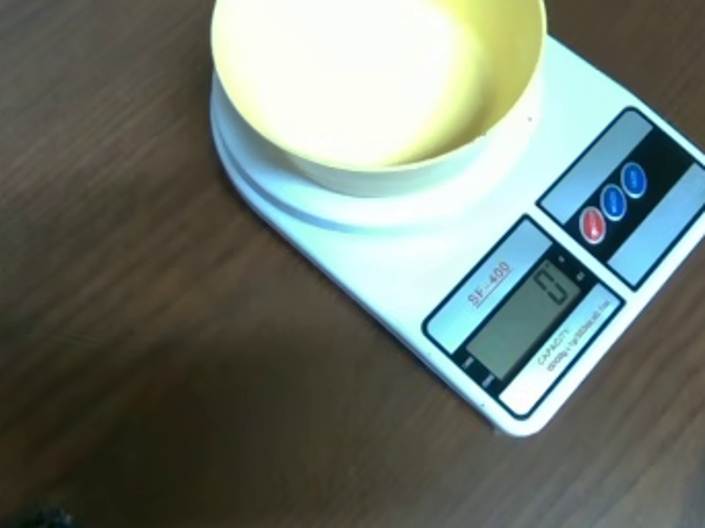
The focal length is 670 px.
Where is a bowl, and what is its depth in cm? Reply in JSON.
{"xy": [378, 52], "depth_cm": 28.0}
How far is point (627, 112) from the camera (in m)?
0.295
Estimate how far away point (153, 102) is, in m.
0.324
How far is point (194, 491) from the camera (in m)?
0.265
